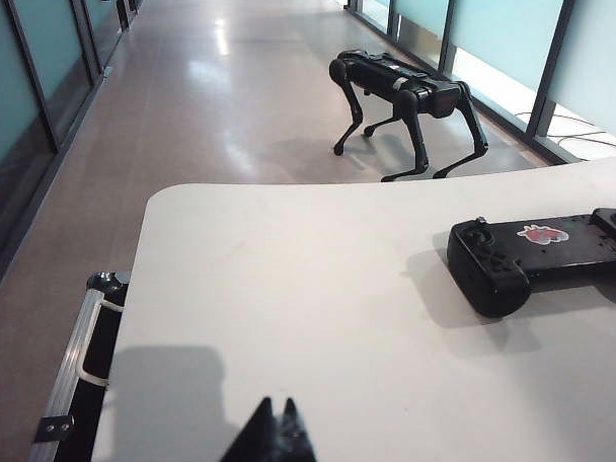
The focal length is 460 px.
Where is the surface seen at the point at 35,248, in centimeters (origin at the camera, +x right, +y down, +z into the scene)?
(-93.7, 6.1, 162.1)

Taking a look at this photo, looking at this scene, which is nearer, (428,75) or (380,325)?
(380,325)

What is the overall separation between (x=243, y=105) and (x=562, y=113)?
1722mm

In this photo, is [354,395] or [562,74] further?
[562,74]

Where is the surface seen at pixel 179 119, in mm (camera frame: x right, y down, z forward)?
(-708, -620, 2573)

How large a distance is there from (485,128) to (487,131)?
0.120 feet

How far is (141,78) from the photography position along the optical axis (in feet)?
10.22

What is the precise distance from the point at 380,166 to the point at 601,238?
1707 millimetres

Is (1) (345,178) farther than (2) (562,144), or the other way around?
(2) (562,144)

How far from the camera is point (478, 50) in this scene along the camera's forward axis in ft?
8.92

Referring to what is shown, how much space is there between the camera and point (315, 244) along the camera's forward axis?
19.51 inches

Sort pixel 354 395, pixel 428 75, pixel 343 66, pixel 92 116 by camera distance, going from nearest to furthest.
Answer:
pixel 354 395 < pixel 428 75 < pixel 343 66 < pixel 92 116

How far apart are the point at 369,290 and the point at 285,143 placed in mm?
1975

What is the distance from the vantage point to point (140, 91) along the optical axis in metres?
2.92

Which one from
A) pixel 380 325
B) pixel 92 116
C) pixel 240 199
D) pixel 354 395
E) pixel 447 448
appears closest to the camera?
pixel 447 448

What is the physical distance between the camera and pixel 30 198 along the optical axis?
180.8cm

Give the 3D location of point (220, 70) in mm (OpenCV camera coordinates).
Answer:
(-619, -1137, 3283)

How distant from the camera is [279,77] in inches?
125.25

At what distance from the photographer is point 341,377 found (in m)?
0.36

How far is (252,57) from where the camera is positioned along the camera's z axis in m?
3.56

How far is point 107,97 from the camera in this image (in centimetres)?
282.5

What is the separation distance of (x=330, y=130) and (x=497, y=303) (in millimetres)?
2173

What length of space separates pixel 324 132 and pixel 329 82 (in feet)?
2.70
